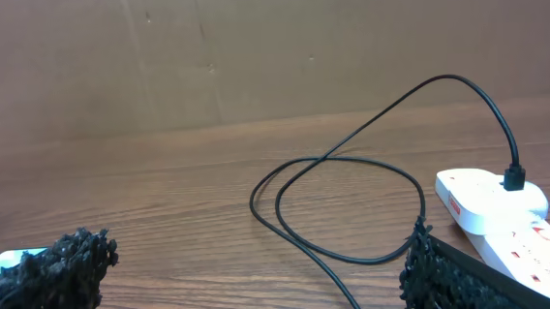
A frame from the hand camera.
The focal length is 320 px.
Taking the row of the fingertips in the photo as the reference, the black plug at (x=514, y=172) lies above it.
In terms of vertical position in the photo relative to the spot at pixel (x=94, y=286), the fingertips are further up.
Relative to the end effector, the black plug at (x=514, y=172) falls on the right.
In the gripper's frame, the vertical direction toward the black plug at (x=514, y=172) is down.
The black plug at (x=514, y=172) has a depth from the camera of 10.4 inches.
